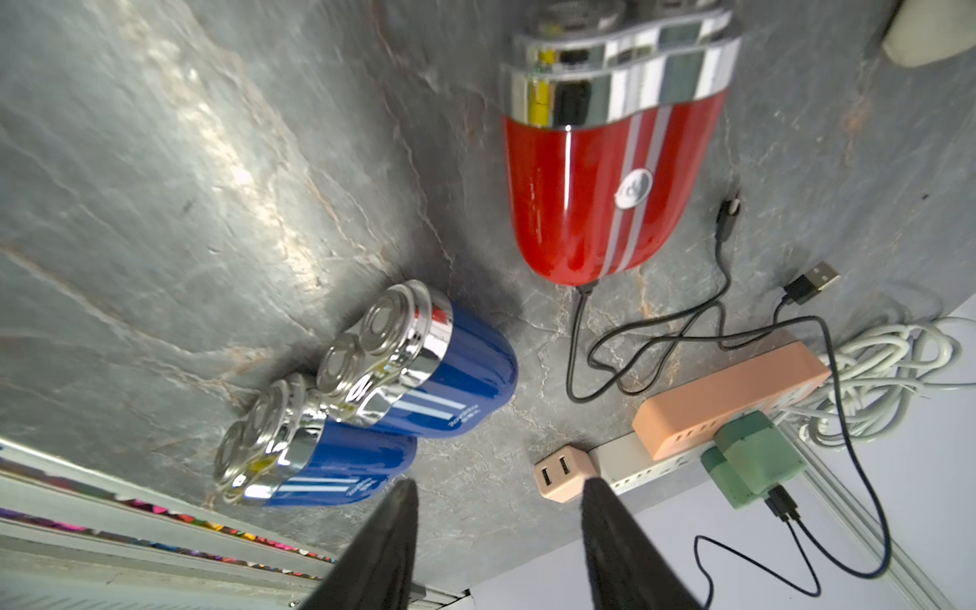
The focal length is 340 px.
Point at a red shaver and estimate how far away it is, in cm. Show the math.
Position in the image: (597, 175)
Endpoints: (504, 144), (707, 144)
Size in pixels = 707 − 504 = 203 px
Real size ≈ 5.2 cm
Distance from the camera = focal length × real size ÷ size in pixels = 340 × 5.2 ÷ 203 = 8.7 cm
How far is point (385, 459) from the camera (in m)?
0.15
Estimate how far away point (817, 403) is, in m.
0.43
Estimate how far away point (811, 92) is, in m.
0.13
